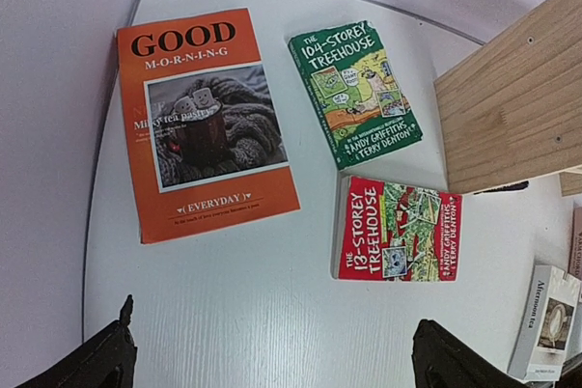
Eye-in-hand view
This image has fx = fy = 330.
Q1. Would a small leftward step of the gripper, as seen by the wrist camera, shrink its side-to-side gap to the green book near (368, 122)?
A1. No.

Q2. Held up as a printed transparency and seen from its reverse side, which side of the orange book near (209, 160) would the green book near (368, 122) be on, left or right?
A2. Left.

Q3. If the orange book near (209, 160) were moved to the opposite side of the gripper, would it then be to the right of the gripper from the camera's view?
A3. Yes.

